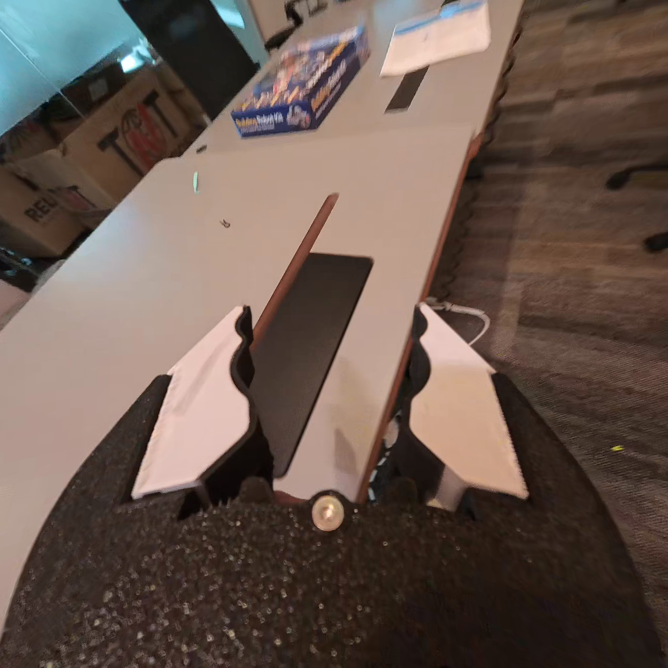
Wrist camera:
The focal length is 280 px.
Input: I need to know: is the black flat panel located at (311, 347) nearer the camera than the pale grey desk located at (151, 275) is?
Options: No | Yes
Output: Yes
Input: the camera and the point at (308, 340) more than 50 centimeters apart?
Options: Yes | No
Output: No
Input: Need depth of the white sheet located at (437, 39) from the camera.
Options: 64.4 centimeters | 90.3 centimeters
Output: 64.4 centimeters
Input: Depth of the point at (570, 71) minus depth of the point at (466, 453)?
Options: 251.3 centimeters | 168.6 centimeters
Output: 168.6 centimeters
